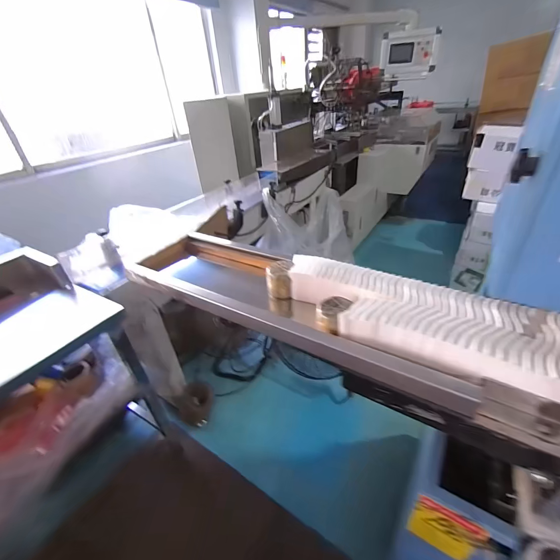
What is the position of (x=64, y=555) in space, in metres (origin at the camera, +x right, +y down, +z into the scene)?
(-0.702, 0.894, 0.957)

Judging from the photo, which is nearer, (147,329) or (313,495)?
(147,329)

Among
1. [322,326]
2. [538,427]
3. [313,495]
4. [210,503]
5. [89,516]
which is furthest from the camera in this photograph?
[313,495]

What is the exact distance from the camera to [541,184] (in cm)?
40.9

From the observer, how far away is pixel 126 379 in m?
1.049

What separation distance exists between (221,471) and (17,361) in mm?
1002

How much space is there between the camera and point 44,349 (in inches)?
50.24

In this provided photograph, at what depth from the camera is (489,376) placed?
50.0 cm

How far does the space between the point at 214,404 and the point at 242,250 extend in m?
0.847

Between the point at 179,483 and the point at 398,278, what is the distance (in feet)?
4.173

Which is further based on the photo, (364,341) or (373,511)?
(373,511)

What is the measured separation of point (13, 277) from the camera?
3.396ft

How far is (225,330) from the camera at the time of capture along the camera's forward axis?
183.8 cm

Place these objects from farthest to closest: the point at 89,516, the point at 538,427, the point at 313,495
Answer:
1. the point at 313,495
2. the point at 89,516
3. the point at 538,427

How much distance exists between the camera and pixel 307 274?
30.01 inches

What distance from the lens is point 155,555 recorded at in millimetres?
1161

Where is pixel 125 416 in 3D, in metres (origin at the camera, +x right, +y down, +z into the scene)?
(-0.836, 0.739, 1.595)

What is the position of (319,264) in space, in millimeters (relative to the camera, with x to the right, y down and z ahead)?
(110, -44, 800)

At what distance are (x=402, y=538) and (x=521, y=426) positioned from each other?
0.560 metres

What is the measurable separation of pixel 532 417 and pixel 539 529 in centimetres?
19.0

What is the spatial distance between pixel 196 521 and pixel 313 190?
2.098 metres

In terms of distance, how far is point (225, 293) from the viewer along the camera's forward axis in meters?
1.318
